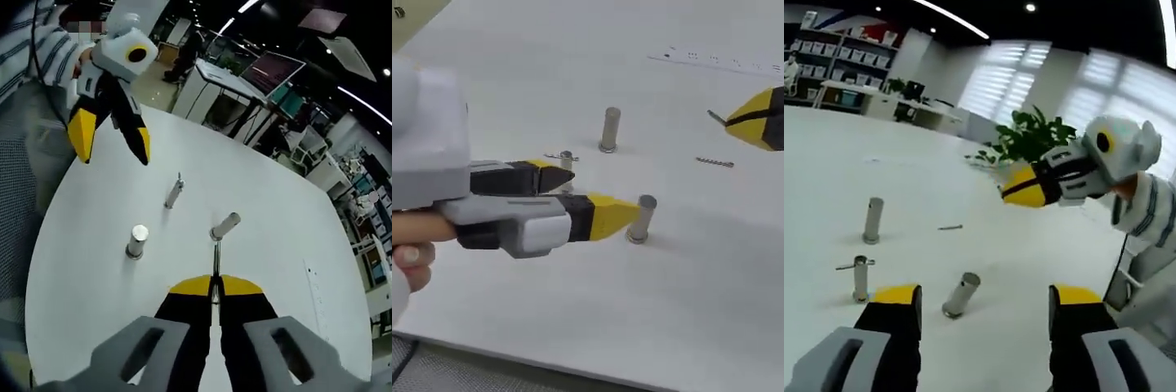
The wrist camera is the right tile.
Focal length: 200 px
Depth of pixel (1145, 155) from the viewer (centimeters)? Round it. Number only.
16

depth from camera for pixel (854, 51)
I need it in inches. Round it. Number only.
123

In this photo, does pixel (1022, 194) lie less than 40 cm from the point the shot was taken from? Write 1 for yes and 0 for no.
1

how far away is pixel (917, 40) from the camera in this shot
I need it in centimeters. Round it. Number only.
406

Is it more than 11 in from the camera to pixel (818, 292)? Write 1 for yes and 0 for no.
0

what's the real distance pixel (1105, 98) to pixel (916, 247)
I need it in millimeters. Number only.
2813

